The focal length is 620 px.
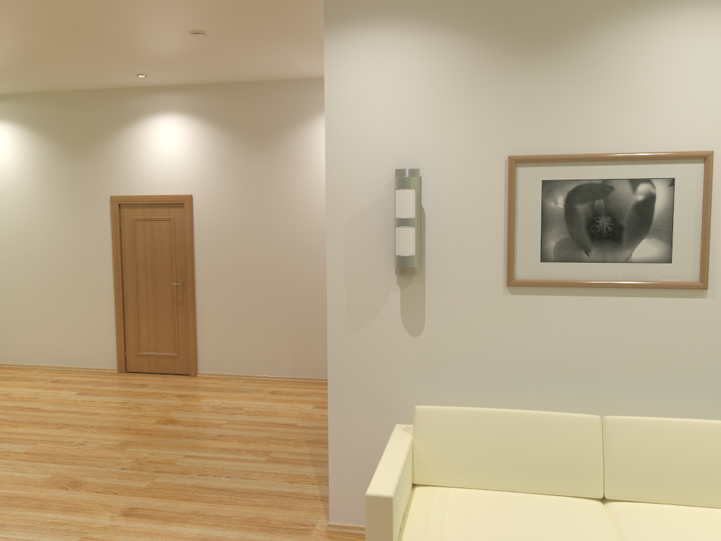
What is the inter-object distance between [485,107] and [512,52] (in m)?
0.31

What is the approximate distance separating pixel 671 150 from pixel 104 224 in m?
6.24

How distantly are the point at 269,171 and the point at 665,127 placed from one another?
457 centimetres

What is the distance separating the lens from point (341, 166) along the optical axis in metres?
3.51

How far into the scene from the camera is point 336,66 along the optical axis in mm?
3469

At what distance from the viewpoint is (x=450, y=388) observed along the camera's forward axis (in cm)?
350

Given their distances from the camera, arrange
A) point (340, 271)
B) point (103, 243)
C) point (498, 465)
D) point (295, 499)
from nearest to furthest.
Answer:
point (498, 465)
point (340, 271)
point (295, 499)
point (103, 243)

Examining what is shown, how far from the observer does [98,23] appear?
15.7ft

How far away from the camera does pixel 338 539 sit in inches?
142

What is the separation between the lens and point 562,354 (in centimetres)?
336

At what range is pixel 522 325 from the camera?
3.39 meters

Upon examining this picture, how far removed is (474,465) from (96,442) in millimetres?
3519

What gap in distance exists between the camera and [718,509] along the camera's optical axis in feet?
9.38

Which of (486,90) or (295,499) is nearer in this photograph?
(486,90)

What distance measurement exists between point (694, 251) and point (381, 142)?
1721mm

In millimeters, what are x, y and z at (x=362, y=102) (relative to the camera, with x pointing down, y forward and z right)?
(-930, 3459, 10)

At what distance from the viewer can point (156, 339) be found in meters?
7.39

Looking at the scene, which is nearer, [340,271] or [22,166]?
[340,271]

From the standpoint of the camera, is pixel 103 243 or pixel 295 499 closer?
pixel 295 499

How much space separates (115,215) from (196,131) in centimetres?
140

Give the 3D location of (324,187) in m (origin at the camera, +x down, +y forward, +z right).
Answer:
(-0.90, 6.82, -0.40)

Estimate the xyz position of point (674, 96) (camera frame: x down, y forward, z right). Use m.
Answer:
(-0.88, 3.14, 1.58)

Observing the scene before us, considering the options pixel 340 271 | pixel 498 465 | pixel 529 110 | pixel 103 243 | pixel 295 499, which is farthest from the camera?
pixel 103 243
